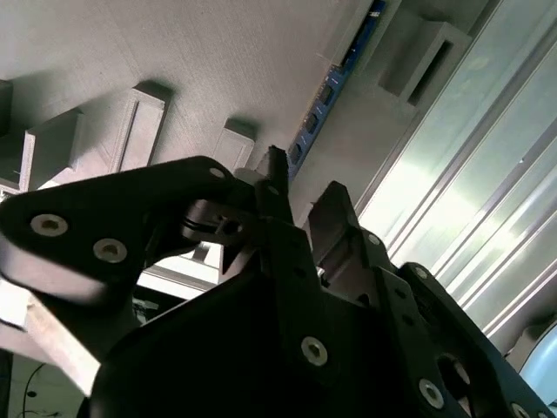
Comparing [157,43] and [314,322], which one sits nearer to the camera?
[314,322]

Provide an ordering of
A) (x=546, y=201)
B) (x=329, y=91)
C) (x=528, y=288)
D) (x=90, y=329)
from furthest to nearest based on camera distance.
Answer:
(x=528, y=288) > (x=546, y=201) > (x=329, y=91) > (x=90, y=329)

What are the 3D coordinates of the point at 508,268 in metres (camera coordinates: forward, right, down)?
(0.246, 0.167, 0.045)

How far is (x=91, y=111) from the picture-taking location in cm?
17.8

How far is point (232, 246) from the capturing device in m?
0.111

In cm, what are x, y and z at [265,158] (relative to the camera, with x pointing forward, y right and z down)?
(14.5, -0.5, -2.0)

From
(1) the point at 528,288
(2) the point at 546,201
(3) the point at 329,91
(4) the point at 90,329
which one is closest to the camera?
(4) the point at 90,329

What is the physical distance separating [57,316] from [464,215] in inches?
8.99

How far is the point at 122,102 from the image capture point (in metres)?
0.176

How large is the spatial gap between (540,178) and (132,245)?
0.239 meters

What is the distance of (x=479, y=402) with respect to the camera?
0.084 metres

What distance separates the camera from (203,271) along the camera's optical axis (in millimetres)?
242

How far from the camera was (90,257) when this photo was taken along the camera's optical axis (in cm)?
6.8

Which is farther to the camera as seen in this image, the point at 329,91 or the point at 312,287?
the point at 329,91

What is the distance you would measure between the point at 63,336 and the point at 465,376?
3.79 inches

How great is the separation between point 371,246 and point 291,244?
0.127 feet

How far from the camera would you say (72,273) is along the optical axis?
0.064 metres

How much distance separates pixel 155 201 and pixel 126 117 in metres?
0.100

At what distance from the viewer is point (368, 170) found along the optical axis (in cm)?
20.2

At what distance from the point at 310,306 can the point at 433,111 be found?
157 millimetres

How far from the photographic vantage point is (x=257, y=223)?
0.106 m

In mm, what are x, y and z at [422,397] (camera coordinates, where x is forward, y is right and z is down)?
(65, 28, 36)
